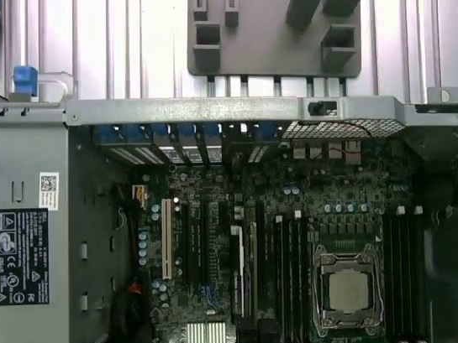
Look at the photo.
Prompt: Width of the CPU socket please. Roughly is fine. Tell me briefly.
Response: Around 71 millimetres, I'd say.

